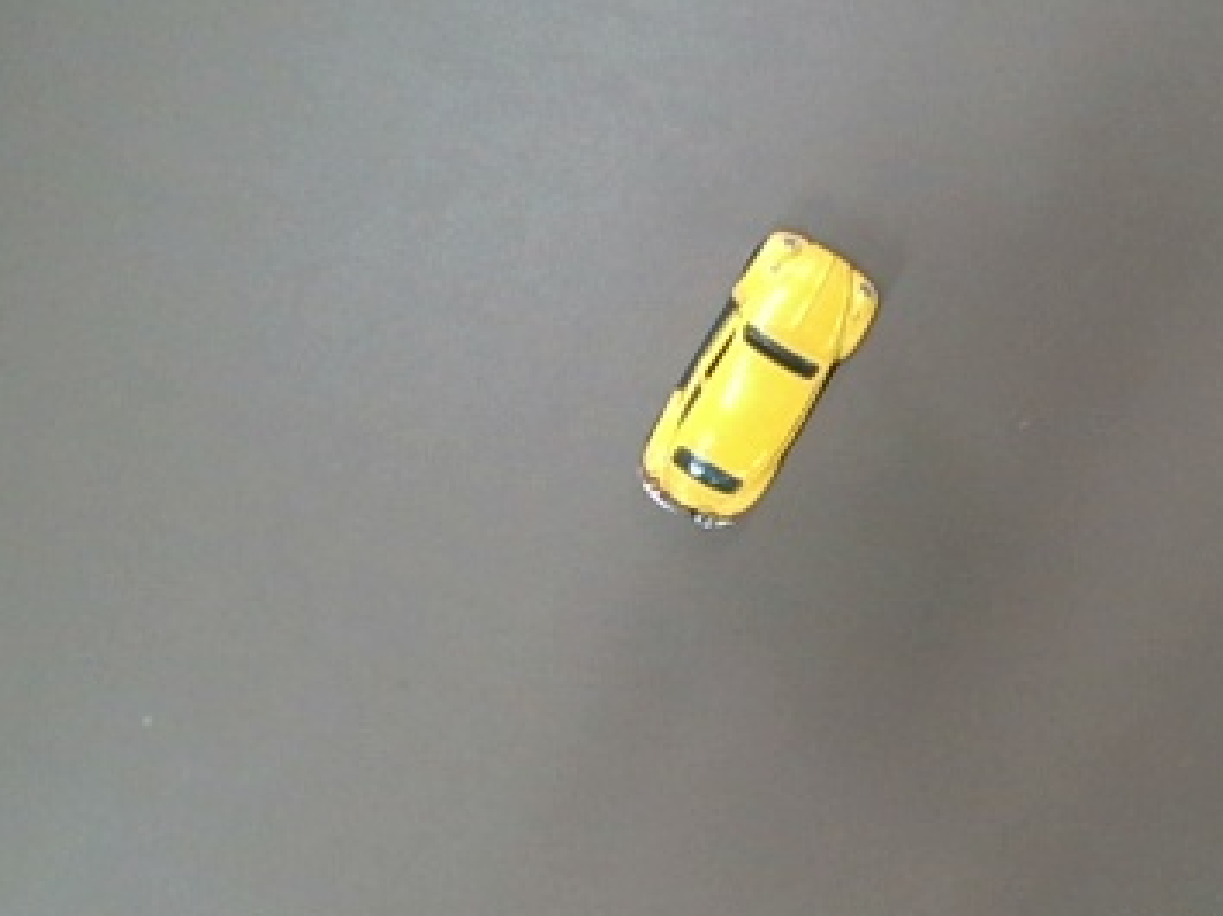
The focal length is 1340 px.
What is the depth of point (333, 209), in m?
0.474
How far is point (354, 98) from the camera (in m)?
0.466
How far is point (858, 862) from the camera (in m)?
0.546
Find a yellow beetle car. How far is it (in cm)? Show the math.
Pixel: (796, 312)
Edge pixels: (677, 514), (834, 253)
Size in the image = √((834 - 677)² + (514 - 253)²) = 305 px
Real size ≈ 11.1 cm
Distance from the camera = focal length · real size / size in the image = 1340 · 11.1 / 305 = 48.8 cm
